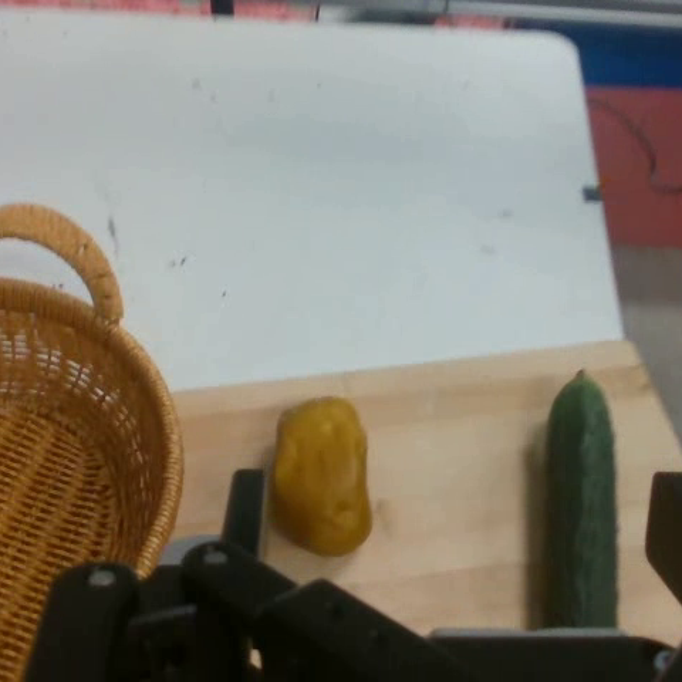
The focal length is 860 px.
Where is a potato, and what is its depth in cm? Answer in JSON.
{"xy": [323, 476], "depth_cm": 45.8}
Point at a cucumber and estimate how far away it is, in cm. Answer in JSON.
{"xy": [580, 498], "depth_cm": 46.7}
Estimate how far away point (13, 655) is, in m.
0.445
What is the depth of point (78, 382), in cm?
52.4
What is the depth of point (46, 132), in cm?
70.8
